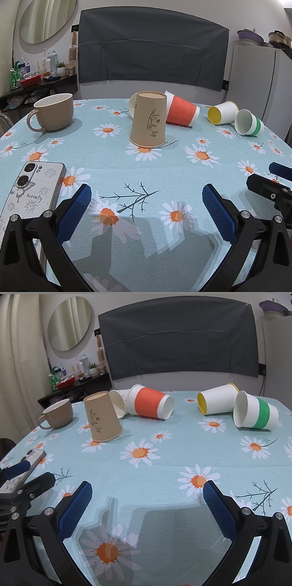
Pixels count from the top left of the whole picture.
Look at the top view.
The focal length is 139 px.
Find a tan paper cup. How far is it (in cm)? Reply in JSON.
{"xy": [148, 120], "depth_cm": 21.7}
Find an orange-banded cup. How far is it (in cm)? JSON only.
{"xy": [181, 111], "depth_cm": 29.7}
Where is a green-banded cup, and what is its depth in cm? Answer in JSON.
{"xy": [248, 123], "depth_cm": 30.4}
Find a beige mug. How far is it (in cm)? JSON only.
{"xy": [53, 112], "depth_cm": 23.1}
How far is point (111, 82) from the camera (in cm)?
90.6
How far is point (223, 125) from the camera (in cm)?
36.9
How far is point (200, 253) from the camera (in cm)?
9.8
